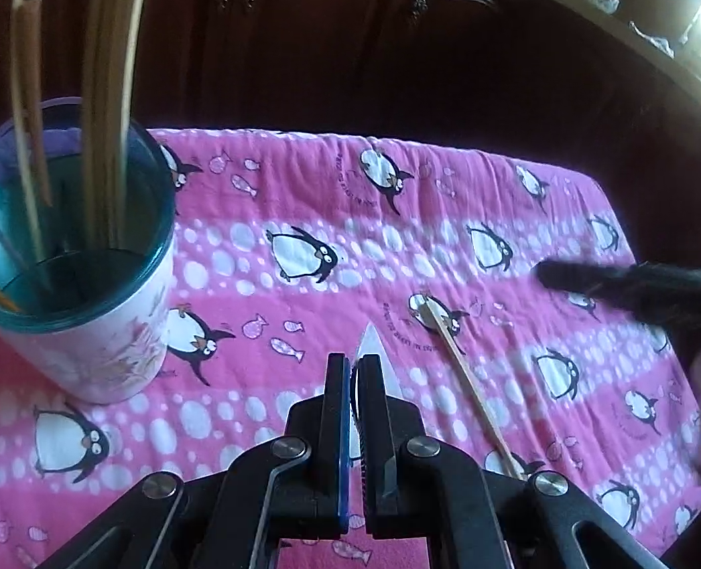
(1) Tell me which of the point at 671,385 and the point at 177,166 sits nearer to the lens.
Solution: point at 177,166
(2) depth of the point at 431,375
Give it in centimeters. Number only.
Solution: 29.6
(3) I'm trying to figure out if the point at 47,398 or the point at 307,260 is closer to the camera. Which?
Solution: point at 47,398
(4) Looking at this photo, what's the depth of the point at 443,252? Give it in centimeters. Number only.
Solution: 37.7
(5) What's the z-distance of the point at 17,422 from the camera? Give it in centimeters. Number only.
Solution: 18.4
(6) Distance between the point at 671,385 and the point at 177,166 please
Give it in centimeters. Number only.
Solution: 54.3
